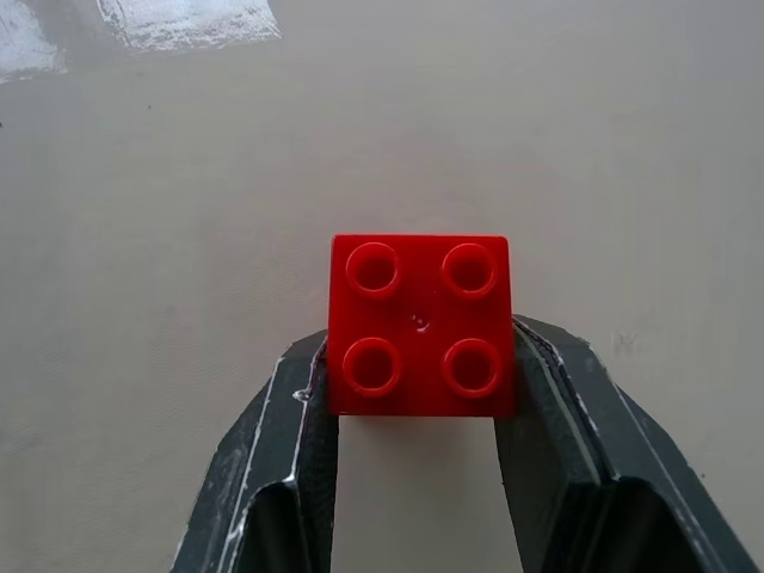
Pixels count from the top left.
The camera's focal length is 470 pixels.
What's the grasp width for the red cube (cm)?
3.1

